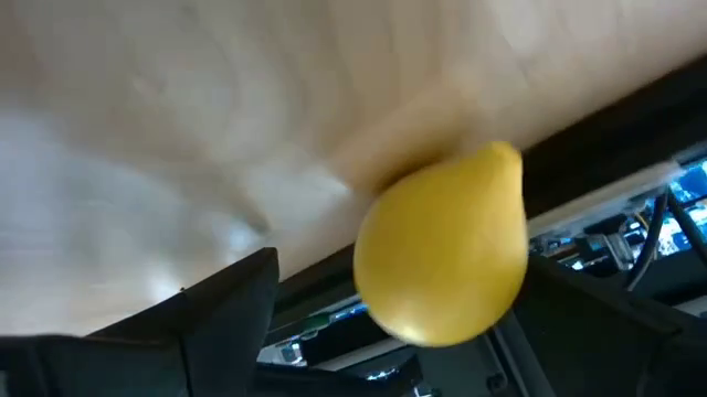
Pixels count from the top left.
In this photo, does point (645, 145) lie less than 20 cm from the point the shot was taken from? yes
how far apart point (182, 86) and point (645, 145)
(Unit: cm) 11.8 cm
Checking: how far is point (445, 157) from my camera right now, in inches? 3.8 in
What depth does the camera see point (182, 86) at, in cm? 4.6 cm
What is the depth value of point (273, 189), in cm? 8.1 cm
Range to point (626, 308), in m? 0.065 m
